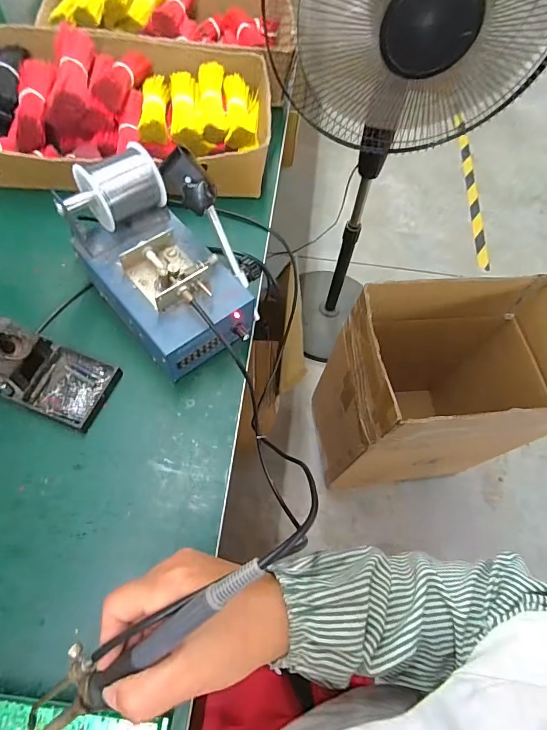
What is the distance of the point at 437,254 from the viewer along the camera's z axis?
5.407 ft

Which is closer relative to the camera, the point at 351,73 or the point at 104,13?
the point at 104,13

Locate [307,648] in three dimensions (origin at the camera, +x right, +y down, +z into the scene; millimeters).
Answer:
(20, 170, 241)

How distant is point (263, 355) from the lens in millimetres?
814

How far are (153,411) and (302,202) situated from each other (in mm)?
1415

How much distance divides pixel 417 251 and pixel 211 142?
4.240 feet

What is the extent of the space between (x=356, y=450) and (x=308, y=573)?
22.54 inches

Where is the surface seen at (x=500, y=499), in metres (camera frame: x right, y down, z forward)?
(0.680, 0.401, 1.199)

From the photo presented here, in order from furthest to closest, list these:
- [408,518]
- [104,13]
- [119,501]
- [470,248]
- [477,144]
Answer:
1. [477,144]
2. [470,248]
3. [408,518]
4. [104,13]
5. [119,501]

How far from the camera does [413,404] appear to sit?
4.280ft

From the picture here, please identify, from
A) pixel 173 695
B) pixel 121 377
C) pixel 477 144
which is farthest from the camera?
pixel 477 144

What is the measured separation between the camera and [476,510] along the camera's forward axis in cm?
117.0

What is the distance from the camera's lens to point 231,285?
429mm

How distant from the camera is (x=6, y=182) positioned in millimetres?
539

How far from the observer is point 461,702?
22.3cm

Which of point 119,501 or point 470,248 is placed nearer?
point 119,501

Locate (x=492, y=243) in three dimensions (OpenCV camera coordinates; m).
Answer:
(0.974, -0.539, 1.782)

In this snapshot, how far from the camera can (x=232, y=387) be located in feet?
1.473

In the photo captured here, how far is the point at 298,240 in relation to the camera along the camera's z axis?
1634 mm

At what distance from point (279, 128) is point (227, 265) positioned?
0.380 metres

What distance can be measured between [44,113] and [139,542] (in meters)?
0.546

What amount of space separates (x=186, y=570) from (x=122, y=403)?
9.29 inches

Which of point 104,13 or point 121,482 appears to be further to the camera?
point 104,13
